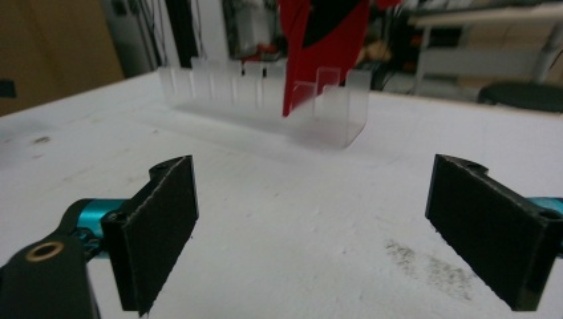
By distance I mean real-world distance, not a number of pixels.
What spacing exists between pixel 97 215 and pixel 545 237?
10.2cm

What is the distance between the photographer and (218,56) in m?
2.445

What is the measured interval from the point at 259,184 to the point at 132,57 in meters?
2.283

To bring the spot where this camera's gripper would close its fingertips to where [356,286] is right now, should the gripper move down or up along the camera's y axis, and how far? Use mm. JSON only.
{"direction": "down", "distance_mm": 62}

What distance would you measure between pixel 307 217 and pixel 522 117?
1.096 feet

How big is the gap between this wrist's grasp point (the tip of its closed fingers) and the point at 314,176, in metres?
0.147

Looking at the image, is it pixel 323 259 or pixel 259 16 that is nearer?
pixel 323 259

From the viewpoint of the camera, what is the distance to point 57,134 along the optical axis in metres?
0.406

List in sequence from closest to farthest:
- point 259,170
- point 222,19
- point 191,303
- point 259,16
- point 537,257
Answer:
point 537,257 → point 191,303 → point 259,170 → point 222,19 → point 259,16

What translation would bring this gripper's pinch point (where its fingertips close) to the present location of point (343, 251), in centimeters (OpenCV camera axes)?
(3.0, 5.0, 6.9)

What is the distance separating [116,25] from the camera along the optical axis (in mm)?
2047

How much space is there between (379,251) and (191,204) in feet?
0.429

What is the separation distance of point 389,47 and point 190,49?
1789mm

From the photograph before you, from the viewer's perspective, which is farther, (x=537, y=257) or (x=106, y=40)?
(x=106, y=40)

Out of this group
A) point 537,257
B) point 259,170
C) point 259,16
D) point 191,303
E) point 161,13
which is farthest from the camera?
point 259,16

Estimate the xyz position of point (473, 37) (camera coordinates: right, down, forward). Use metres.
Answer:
(1.180, -0.748, 1.749)

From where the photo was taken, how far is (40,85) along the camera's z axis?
1.531 metres

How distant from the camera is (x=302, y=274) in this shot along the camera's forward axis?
17.0 centimetres

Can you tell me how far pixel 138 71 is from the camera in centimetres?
213.7

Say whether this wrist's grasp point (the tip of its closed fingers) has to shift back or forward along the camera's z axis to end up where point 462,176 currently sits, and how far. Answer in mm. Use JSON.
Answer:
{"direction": "back", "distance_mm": 28}

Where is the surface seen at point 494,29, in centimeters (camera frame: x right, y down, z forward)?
(123.8, -75.4, 165.4)

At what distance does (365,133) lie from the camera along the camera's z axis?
0.337 m

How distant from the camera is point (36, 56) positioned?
1492 mm

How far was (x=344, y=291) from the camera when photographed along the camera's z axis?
15.8cm

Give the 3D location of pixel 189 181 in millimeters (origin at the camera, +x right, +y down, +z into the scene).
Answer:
(-30, 7, 96)

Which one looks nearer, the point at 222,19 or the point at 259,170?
the point at 259,170

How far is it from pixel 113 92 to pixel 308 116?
463mm
